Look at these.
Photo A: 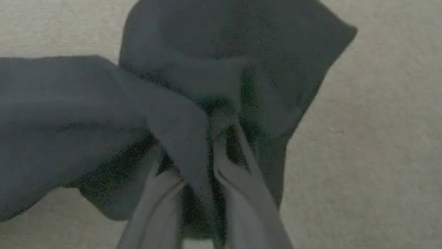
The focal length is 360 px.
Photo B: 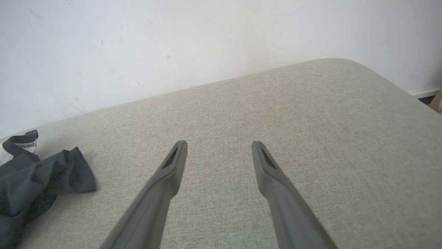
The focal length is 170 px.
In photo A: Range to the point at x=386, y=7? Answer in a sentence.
The image puts the point at x=386, y=7 at a depth of 29.1 centimetres.
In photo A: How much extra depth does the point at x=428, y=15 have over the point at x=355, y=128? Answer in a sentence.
The point at x=428, y=15 sits deeper in the scene than the point at x=355, y=128, by 5.2 centimetres.
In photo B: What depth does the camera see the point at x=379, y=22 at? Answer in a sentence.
The point at x=379, y=22 is at a depth of 43.4 centimetres.
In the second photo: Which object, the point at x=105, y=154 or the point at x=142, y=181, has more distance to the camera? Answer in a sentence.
Measured from the camera, the farther of the point at x=105, y=154 and the point at x=142, y=181 is the point at x=105, y=154.
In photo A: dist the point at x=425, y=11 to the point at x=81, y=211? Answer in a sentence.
As the crow flies, the point at x=425, y=11 to the point at x=81, y=211 is 29.4 centimetres.
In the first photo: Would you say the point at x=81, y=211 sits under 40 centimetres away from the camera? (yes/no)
Yes
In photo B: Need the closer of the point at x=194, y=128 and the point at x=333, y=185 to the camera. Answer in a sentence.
Of the two, the point at x=194, y=128 and the point at x=333, y=185, the one nearest the camera is the point at x=333, y=185.
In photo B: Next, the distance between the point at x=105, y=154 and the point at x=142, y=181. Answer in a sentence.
In the real scene, the point at x=105, y=154 and the point at x=142, y=181 are separated by 10.3 centimetres, point to point.
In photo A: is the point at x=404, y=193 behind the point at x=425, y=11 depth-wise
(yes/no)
No
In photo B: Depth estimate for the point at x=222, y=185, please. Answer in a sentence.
From where the picture was taken, the point at x=222, y=185 is about 19.3 centimetres away.
